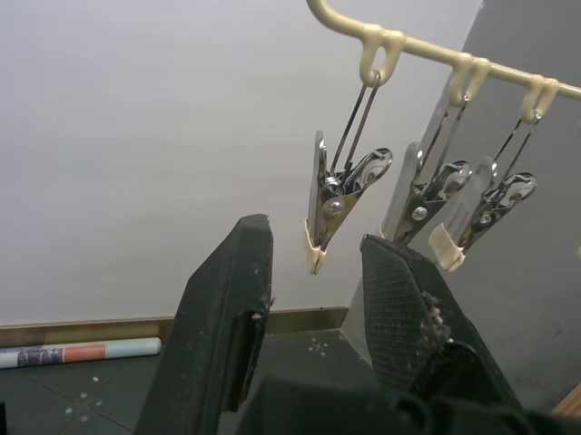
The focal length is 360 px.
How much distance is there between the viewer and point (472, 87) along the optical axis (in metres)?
0.185

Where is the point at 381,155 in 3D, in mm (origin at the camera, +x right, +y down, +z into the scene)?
(42, -29, 163)

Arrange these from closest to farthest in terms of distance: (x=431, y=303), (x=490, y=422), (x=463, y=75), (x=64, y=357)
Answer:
(x=490, y=422) < (x=431, y=303) < (x=463, y=75) < (x=64, y=357)

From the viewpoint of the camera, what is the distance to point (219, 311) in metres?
0.062

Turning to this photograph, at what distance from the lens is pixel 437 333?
0.207ft

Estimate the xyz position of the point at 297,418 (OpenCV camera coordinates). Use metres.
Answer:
(0.001, 0.026, 0.045)

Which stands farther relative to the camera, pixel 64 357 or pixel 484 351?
pixel 64 357

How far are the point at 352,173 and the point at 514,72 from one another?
0.340 ft

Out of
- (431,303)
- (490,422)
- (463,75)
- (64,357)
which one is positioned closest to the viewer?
(490,422)

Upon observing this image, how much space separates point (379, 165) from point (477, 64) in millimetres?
74

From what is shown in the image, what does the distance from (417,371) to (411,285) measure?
0.055 feet

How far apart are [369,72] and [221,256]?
119mm

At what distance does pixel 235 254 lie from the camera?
74 mm

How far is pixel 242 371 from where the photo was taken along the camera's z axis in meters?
0.063

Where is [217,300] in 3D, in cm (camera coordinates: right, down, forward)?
(-1.3, 1.5, 6.4)

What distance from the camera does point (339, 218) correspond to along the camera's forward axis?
0.625 ft

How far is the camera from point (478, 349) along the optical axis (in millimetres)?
61

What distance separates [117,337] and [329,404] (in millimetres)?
1028

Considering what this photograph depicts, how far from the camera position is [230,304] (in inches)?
2.49

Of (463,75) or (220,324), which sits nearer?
(220,324)

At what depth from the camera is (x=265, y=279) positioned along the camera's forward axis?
0.071 meters

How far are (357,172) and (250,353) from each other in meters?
0.127
